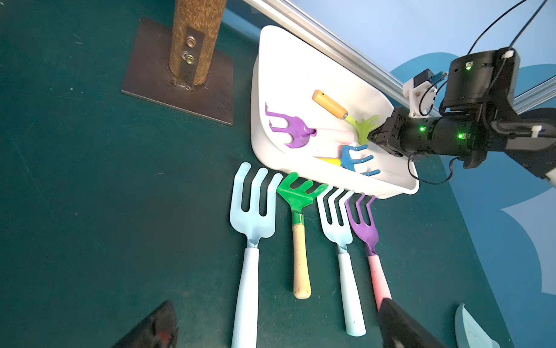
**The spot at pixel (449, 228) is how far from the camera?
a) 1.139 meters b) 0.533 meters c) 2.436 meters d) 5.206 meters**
b)

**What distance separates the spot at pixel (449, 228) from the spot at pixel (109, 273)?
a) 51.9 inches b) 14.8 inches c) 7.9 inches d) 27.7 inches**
d)

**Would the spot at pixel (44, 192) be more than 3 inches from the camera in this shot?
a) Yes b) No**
a)

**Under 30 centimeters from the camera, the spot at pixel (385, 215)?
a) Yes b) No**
b)

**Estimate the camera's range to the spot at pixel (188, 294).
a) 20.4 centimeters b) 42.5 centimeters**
a)

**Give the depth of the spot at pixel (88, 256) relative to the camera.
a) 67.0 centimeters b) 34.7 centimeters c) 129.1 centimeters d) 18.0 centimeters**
d)

